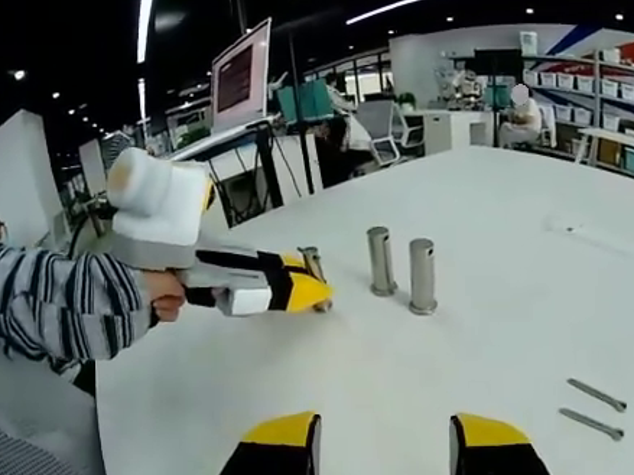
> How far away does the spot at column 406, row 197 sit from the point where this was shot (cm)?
Approximately 53.4 centimetres
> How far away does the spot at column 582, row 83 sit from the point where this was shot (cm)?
Approximately 282.1 centimetres
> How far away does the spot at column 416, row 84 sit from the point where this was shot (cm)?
Approximately 530.3 centimetres
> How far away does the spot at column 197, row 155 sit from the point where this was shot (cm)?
Approximately 56.1 centimetres
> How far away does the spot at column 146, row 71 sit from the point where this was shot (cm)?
Approximately 388.5 centimetres
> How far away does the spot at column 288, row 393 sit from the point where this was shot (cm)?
Approximately 20.0 centimetres
